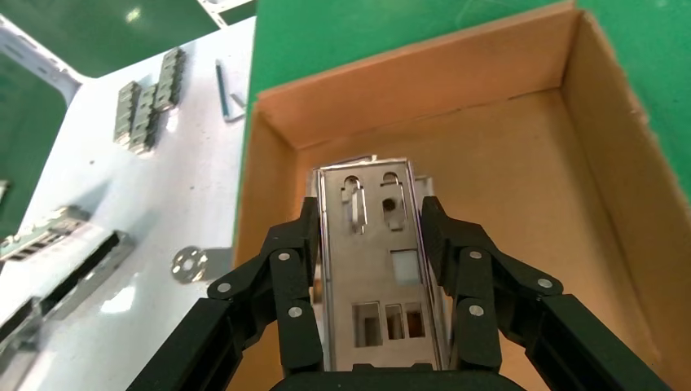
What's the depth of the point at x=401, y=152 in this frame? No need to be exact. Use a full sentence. The camera is separated from the point at x=401, y=152 by 9 inches.
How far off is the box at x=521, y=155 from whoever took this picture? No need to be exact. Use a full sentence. The box at x=521, y=155 lies at roughly 8 inches from the camera.
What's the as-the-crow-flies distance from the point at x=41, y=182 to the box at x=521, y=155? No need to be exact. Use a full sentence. The distance of the point at x=41, y=182 from the box at x=521, y=155 is about 28 inches.
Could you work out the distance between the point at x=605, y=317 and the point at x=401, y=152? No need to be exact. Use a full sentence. The actual distance between the point at x=605, y=317 and the point at x=401, y=152 is close to 5 inches.
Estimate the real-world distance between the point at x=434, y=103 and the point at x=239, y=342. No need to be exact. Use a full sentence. A string stretched from the point at x=434, y=103 to the point at x=239, y=342 would measure 7 inches.
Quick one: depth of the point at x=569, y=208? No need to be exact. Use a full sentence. Measured from the camera, the point at x=569, y=208 is 7 inches away.
